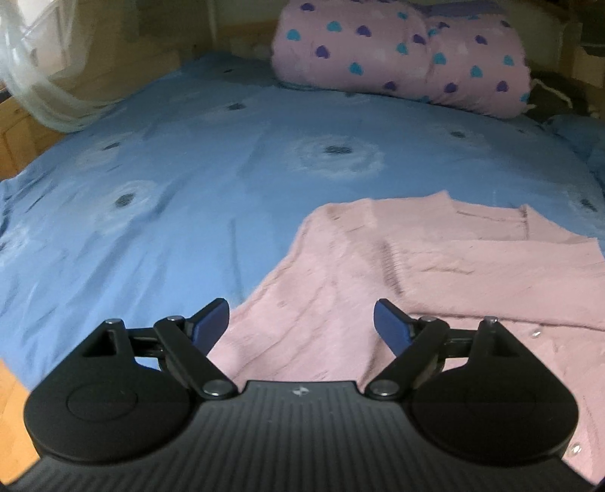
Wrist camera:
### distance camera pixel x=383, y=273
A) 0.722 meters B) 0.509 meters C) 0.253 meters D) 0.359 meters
C

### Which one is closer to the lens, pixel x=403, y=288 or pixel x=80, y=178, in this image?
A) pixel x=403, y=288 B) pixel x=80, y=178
A

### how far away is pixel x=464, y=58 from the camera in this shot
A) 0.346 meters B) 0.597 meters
B

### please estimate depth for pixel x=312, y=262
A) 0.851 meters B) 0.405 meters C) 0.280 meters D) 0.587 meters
C

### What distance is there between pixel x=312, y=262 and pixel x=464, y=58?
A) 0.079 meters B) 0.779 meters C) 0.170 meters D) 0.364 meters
B

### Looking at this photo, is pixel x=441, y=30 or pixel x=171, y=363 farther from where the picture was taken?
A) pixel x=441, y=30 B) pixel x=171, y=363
A

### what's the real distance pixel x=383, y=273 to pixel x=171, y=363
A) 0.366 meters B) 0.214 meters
B

